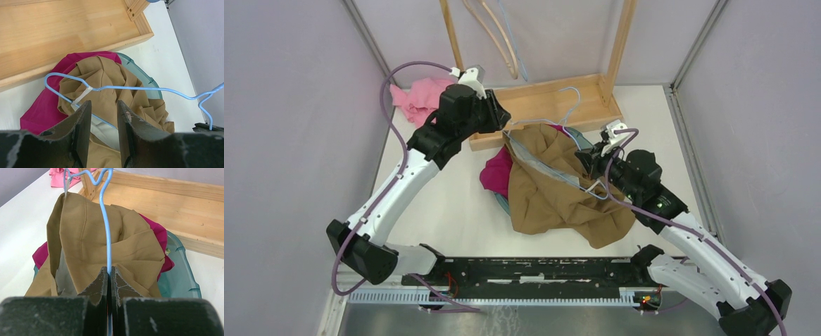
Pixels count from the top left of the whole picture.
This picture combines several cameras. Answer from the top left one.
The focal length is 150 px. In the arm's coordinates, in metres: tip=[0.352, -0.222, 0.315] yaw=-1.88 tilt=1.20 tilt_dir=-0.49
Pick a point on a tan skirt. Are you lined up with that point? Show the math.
Tan skirt: pixel (109, 80)
Spot straight below the gripper: (59, 118)
Offset right in the picture ≈ 0.079 m
Offset up in the picture ≈ 0.077 m
Picture right, in the arm's axes = (cos(yaw), sin(yaw)) = (cos(-1.88), sin(-1.88)) = (-0.304, -0.953)
Picture up, in the arm's axes = (-sin(yaw), cos(yaw)) = (0.953, -0.304)
Move = offset right × picture right + offset up × picture up = 0.079 × (-0.304, -0.953) + 0.077 × (0.953, -0.304) = (0.049, -0.099) m
Target = tip + move = (0.352, -0.222) + (0.049, -0.099) = (0.401, -0.321) m
Distance to move = √(0.049² + (-0.099)²) = 0.110 m
Lined up (within 0.02 m)? 0.110 ≥ 0.02, so no
